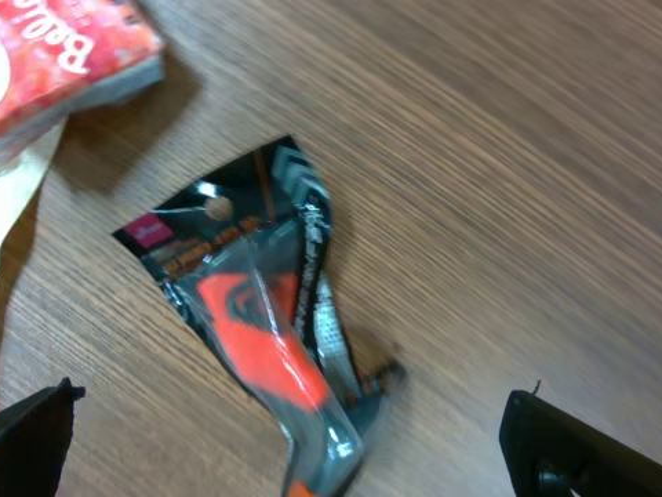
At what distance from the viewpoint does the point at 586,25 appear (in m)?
0.180

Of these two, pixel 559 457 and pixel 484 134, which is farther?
pixel 484 134

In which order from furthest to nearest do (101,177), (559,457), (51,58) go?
(101,177) > (51,58) > (559,457)

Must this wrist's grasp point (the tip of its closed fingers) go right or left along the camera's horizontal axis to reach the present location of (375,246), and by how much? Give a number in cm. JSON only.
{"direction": "right", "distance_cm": 2.7}

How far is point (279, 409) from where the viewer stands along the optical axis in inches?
6.05

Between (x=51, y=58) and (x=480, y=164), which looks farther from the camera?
(x=480, y=164)

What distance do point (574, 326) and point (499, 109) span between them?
90 mm

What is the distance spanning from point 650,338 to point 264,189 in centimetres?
16.0

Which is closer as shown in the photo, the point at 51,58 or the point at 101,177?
the point at 51,58

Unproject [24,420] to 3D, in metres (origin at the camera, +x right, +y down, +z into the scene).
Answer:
(-0.054, 0.030, 0.073)

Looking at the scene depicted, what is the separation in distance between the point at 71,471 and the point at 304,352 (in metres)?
0.125

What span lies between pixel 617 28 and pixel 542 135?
0.048 m

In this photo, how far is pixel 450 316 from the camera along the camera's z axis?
0.601 feet

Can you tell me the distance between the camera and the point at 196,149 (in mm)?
177

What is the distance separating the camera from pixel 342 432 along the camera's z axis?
14.5cm

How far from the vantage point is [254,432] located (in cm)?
18.3

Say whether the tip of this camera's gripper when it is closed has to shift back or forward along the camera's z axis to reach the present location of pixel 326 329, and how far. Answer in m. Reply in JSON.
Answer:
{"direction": "forward", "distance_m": 0.076}

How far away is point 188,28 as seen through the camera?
17.5 cm

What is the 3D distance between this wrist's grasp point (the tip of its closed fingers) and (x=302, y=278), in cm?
7.0

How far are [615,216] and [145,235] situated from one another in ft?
0.592

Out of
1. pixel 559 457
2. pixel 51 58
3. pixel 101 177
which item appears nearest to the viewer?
pixel 559 457

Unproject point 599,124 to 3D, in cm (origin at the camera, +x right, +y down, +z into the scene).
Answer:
(10.2, -4.7, 18.1)

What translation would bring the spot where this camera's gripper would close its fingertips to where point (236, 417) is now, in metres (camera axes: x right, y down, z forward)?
(-0.030, 0.036, 0.088)

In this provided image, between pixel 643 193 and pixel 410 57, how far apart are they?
4.09 inches

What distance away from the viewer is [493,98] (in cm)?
18.0

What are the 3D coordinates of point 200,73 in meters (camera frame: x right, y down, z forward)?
(-0.053, -0.071, 0.176)

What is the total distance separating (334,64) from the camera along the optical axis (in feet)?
0.583
